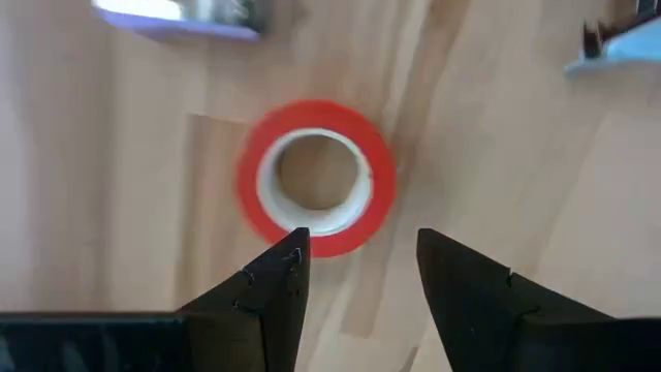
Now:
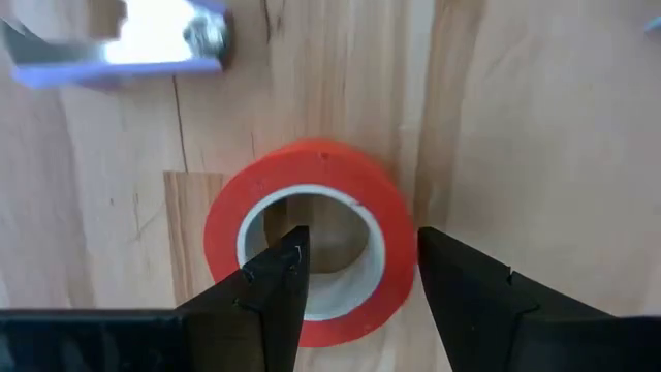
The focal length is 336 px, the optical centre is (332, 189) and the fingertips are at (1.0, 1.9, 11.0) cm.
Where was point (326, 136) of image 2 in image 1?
[333, 101]
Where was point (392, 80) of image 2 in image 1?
[385, 71]
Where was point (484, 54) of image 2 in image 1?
[454, 65]
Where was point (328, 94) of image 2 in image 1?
[335, 73]
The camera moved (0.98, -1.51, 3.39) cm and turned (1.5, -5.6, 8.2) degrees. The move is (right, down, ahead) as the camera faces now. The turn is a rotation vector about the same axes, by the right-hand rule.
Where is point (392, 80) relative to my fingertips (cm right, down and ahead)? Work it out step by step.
Same point in image 1: (385, 71)
Lens distortion: small
Without the rotation = (385, 71) rotated by (-1.5, 5.6, -8.2) degrees = (401, 70)
Shift in y = 70 - 80 = -10 px
Pixels from centre = 70 - 189 = -119 px
Depth = (focal length × move down - pixels from centre × move ahead) / shift = (336 × (-1.51) - (-119) × 3.39) / (-10) = (-507.36 - (-403.41)) / (-10) = -103.95 / (-10) = 10.4 cm
Right of the camera = (x - centre x) × depth / focal length = (392 - 332) × 10.4 / 336 = 1.9 cm
Down from the camera = (y - centre y) × depth / focal length = (80 - 189) × 10.4 / 336 = -3.4 cm
From the fingertips = (right, down, depth) - fingertips = (1.9, -3.4, 10.4) - (1.0, 1.9, 11.0) = (0.9, -5.3, -0.6) cm
Between the fingers? no
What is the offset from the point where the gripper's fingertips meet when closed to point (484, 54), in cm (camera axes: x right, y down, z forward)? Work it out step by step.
Same point in image 1: (454, 65)
Lens distortion: small, but there's too little parallax to triangulate reliably
Estimated depth ≈ 10.8 cm
Right of the camera = (x - centre x) × depth / focal length = (484 - 332) × 10.8 / 336 = 4.9 cm
Down from the camera = (y - centre y) × depth / focal length = (54 - 189) × 10.8 / 336 = -4.3 cm
From the fingertips = (right, down, depth) - fingertips = (4.9, -4.3, 10.8) - (1.0, 1.9, 11.0) = (3.9, -6.2, -0.2) cm
Between the fingers? no
